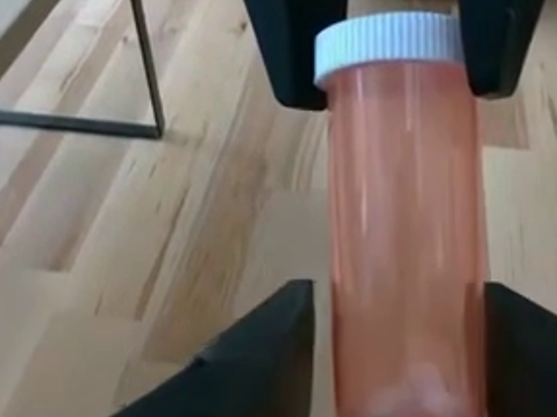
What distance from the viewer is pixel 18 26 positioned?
246 mm

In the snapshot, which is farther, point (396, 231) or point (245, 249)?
point (245, 249)

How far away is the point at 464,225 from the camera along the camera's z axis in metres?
0.093

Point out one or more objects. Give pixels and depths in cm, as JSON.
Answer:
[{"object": "pink medicine bottle", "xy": [400, 255], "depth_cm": 9.2}]

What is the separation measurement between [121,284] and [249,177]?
100 mm

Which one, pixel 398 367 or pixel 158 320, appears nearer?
pixel 398 367

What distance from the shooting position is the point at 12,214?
37.8cm

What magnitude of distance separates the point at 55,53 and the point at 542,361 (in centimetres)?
47.2

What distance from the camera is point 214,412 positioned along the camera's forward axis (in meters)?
0.063

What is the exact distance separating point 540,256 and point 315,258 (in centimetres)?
12.7

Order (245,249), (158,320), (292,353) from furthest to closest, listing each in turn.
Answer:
1. (245,249)
2. (158,320)
3. (292,353)

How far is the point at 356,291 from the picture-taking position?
95 millimetres

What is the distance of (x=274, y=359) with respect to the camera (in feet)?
0.245

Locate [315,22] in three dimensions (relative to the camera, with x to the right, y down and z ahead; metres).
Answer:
(0.006, -0.030, 0.100)

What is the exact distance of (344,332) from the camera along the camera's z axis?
0.318 feet

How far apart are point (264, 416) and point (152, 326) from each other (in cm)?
26.9

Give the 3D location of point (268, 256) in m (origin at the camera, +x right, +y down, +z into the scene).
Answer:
(-0.004, 0.027, 0.350)

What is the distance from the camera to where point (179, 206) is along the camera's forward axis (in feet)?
1.236
